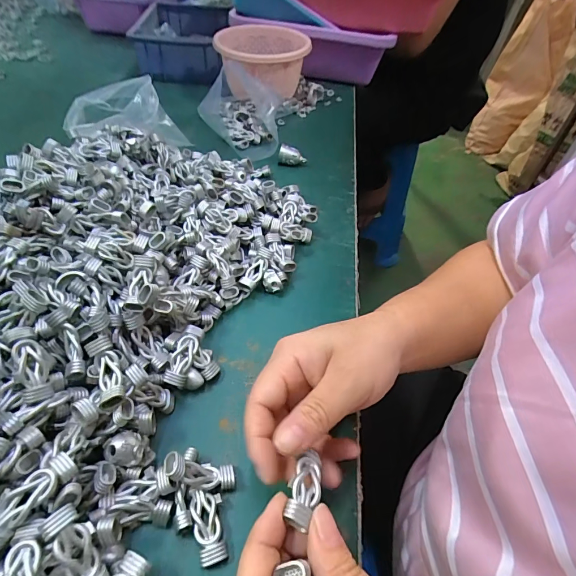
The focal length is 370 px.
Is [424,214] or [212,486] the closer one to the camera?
[212,486]

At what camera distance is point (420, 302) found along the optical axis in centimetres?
27.1

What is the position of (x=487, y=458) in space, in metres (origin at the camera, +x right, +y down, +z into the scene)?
(0.111, 0.095, 0.207)

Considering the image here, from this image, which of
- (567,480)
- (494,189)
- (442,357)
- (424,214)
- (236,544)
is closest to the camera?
(567,480)

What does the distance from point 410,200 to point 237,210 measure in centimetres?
132.6

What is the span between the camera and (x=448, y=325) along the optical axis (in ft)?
0.90

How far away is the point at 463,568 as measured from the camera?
199mm

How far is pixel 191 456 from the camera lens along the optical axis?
23.2 centimetres

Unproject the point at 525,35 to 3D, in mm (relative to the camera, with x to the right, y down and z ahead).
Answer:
(922, -977, 1443)

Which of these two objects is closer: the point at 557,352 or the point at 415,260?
the point at 557,352

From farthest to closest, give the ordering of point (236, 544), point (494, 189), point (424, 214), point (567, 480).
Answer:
1. point (494, 189)
2. point (424, 214)
3. point (236, 544)
4. point (567, 480)

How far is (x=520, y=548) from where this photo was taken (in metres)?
0.18

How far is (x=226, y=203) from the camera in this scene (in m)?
0.38

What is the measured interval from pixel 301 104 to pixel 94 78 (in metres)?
0.38

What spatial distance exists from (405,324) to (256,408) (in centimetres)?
11.3

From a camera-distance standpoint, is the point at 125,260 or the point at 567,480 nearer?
the point at 567,480

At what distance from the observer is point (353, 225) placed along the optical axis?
425mm

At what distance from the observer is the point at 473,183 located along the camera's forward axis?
1.77 meters

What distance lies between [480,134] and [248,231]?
70.93 inches

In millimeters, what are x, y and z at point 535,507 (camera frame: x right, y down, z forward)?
(121, 107, 181)

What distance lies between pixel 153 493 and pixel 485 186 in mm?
1961

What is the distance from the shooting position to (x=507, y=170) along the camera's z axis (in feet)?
5.42

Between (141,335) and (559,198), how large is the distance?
0.30m
